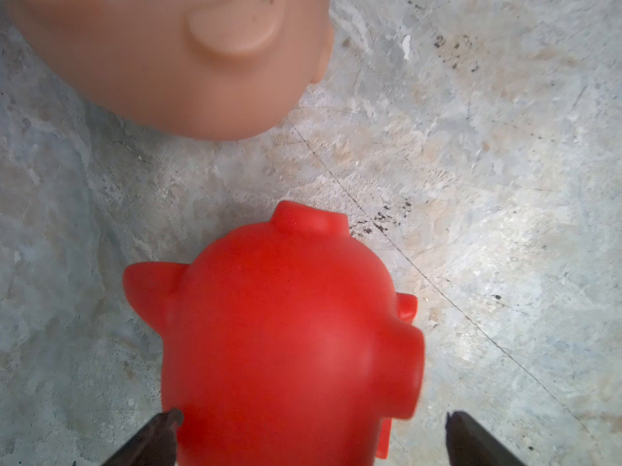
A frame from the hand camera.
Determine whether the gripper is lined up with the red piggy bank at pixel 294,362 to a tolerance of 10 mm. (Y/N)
N.
